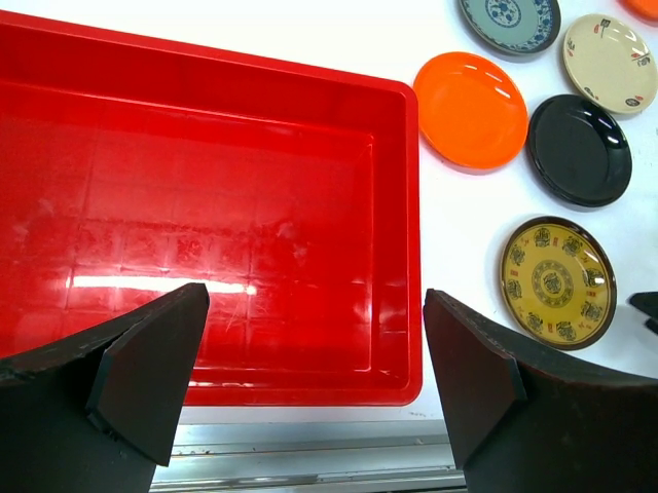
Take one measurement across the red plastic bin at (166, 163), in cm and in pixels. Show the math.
Actual size ~ 28.8 cm
Edge pixels: (210, 48), (210, 404)
Size in pixels = 404 - 48 = 356 px
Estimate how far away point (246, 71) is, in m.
0.35
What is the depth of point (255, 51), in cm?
43.7
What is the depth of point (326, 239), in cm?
40.6
